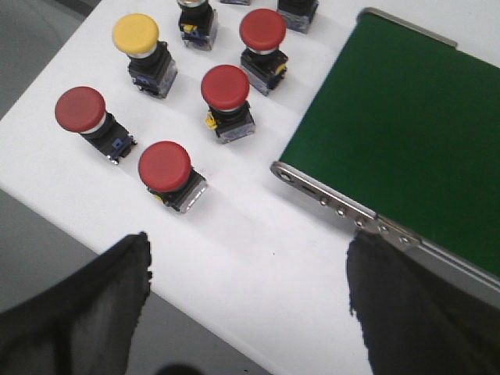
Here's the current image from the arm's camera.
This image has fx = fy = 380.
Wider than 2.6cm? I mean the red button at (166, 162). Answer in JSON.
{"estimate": true}
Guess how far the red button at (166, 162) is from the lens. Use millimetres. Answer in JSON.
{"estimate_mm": 279}
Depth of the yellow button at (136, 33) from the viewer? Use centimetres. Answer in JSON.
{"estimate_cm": 31.2}
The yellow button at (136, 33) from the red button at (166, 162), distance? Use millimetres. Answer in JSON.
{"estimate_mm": 115}
